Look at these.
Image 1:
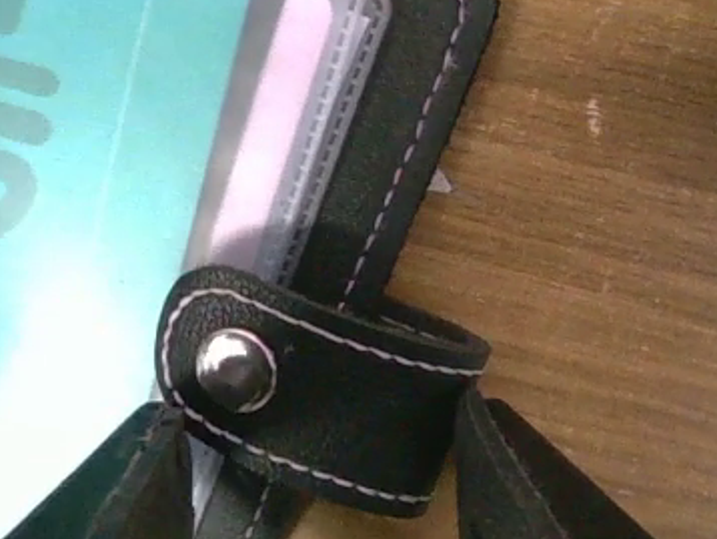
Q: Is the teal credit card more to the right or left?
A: Left.
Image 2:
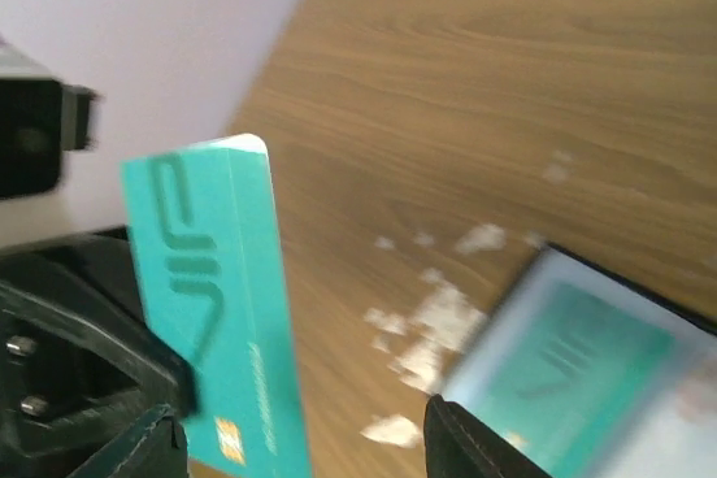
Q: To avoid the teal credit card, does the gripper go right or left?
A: Right.
